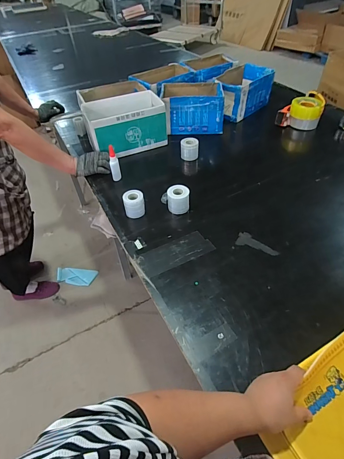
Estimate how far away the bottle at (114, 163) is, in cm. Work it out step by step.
Endpoints: (110, 144), (117, 181)
Physical span: about 12.9 cm
Apparent span = sqrt((117 - 110)^2 + (181 - 144)^2) = 38 px
Focal length: about 280 px
Distance from the camera = focal length * physical span / apparent span = 280 * 12.9 / 38 = 95.1 cm
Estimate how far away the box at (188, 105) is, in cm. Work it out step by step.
Endpoints: (160, 97), (224, 97)
Physical span: about 27.5 cm
Apparent span = 224 - 160 = 64 px
Distance from the camera = focal length * physical span / apparent span = 280 * 27.5 / 64 = 120.3 cm
